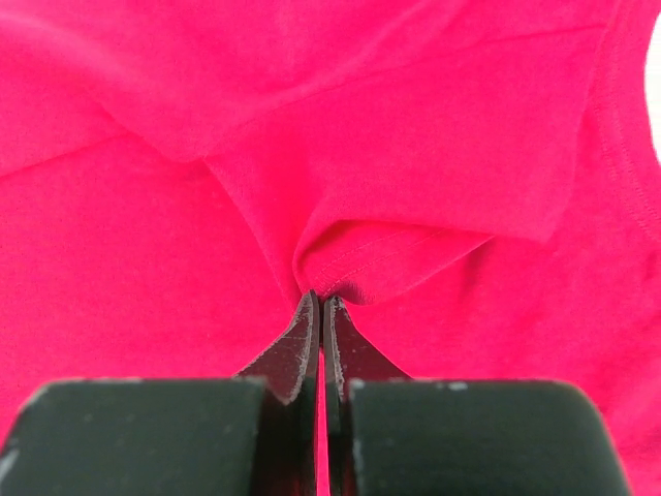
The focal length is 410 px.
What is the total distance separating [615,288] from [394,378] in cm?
21.0

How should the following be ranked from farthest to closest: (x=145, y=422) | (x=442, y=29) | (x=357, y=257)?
(x=442, y=29) → (x=357, y=257) → (x=145, y=422)

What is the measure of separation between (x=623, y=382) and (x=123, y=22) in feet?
1.109

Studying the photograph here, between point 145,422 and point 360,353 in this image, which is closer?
point 145,422

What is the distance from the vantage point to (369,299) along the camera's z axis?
0.180 meters

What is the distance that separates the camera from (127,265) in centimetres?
22.2

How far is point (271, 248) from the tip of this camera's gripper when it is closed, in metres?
0.064

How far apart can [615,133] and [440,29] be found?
115mm

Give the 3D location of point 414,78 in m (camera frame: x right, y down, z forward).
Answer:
(0.045, -0.089, 0.208)

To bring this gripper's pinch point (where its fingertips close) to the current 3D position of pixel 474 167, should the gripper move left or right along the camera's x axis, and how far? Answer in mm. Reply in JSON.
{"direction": "right", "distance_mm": 74}

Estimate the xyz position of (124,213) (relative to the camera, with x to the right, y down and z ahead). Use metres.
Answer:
(-0.113, -0.020, 0.222)

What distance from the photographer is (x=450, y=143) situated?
0.201 meters

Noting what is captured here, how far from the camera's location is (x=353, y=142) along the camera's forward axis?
20.3 cm

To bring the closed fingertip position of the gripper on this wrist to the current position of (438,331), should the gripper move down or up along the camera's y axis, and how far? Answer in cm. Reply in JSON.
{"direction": "down", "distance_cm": 2.5}

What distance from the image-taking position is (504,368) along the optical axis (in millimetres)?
224

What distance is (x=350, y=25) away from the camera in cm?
20.7

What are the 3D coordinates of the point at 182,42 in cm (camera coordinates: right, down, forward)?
(-7.7, -10.9, 21.2)

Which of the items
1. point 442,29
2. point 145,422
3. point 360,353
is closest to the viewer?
point 145,422

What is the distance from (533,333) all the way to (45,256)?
274 millimetres

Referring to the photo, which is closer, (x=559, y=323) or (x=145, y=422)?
(x=145, y=422)

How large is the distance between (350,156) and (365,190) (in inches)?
0.87

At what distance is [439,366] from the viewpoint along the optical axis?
0.736ft

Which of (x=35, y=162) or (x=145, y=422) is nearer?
(x=145, y=422)

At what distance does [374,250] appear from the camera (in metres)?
0.184

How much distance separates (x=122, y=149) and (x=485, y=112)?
19.5 cm

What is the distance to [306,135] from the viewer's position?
0.675 ft

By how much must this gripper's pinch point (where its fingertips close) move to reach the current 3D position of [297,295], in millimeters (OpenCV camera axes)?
(-13, 2, 54)
